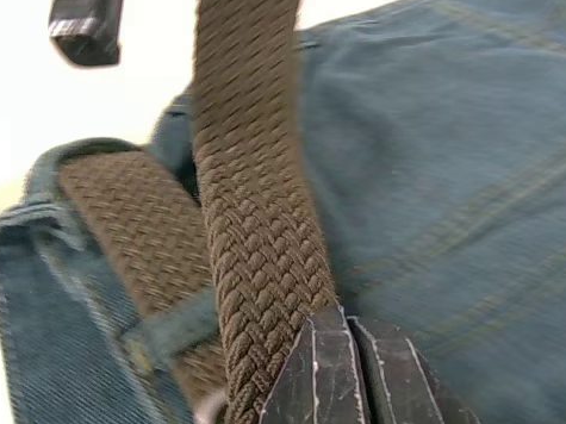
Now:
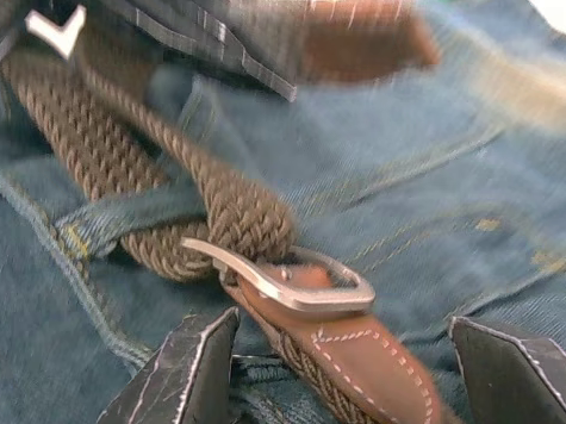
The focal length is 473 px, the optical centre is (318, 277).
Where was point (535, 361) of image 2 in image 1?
on the gripper
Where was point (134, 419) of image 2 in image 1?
on the gripper
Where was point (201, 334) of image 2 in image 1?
on the gripper
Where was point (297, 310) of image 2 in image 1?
moved
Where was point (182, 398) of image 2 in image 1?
on the gripper
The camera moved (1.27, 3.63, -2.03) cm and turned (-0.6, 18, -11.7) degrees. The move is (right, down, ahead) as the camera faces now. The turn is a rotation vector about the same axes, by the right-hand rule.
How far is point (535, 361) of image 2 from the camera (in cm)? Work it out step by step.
Match in image 1: it moves with the camera, so can't triangulate
Depth ≈ 7.5 cm
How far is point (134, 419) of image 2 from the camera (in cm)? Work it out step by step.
Match in image 1: it moves with the camera, so can't triangulate
Depth ≈ 6.3 cm
